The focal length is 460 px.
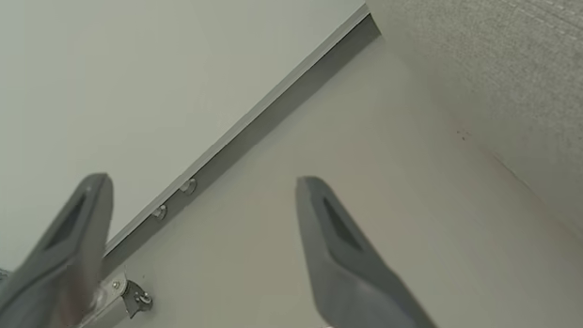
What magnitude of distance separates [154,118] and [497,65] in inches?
24.28

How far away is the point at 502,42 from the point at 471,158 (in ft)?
1.22

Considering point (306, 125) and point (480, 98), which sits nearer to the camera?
point (480, 98)

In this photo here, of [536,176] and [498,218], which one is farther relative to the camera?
[498,218]

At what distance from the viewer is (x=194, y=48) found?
74.1 centimetres

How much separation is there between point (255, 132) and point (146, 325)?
1.461 ft

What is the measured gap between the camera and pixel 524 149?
0.32 metres

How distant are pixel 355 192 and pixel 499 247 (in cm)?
21.4

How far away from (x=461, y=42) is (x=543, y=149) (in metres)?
0.08

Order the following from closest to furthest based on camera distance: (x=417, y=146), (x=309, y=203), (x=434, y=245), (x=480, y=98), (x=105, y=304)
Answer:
1. (x=309, y=203)
2. (x=480, y=98)
3. (x=434, y=245)
4. (x=417, y=146)
5. (x=105, y=304)

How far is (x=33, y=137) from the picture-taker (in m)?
0.74

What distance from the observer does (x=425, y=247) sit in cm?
60.8

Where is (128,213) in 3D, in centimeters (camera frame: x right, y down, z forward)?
(-33.3, 10.1, 91.4)

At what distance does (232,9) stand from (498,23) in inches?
20.23

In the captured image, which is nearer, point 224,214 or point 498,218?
point 498,218

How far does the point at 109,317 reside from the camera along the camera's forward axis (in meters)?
0.93

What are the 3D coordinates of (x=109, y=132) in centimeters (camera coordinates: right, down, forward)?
(-31.9, -6.0, 78.3)

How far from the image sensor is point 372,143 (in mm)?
746

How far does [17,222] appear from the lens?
842 millimetres

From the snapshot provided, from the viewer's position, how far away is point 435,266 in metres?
0.59

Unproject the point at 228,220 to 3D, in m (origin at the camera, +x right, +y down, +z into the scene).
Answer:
(-0.119, 0.105, 0.876)

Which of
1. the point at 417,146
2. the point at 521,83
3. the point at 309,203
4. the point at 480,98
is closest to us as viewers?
the point at 309,203

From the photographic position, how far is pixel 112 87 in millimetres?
736
